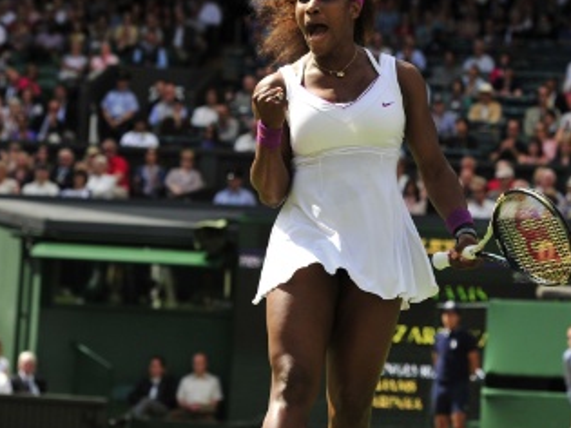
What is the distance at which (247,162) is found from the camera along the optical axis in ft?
85.3

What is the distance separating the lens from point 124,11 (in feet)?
104

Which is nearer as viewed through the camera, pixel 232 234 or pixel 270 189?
pixel 270 189

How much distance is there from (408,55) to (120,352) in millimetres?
6283

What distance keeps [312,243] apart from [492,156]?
18114mm

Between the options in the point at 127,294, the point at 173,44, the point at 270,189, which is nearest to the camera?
the point at 270,189

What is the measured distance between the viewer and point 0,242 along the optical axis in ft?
83.7

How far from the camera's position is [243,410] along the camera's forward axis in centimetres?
2355

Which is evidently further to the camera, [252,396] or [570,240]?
[252,396]

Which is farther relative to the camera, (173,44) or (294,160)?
(173,44)

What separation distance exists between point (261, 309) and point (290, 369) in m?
16.3

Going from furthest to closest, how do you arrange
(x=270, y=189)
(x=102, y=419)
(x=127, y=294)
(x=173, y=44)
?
(x=173, y=44), (x=127, y=294), (x=102, y=419), (x=270, y=189)

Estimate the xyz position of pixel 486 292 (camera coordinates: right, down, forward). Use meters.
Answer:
(2.09, 0.82, 22.89)

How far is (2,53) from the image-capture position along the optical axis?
30.1 metres

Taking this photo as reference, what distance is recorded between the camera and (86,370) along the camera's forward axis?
24.7 meters

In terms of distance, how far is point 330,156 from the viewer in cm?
763

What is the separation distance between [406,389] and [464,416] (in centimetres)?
179

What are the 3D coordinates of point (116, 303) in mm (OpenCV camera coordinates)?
(-1908, 1016, 25098)

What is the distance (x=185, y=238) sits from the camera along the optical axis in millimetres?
24572

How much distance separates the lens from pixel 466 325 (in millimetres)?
21950

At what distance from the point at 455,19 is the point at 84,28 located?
208 inches

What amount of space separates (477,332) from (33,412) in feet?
14.6

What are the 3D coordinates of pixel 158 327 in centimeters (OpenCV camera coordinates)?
(-142, 127, 2487)
